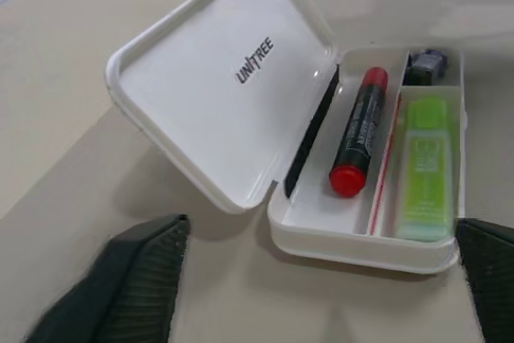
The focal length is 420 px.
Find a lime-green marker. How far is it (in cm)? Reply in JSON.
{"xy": [424, 218], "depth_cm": 18.6}
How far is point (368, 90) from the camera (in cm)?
26.8
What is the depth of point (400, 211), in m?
0.194
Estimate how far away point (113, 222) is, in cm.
24.1
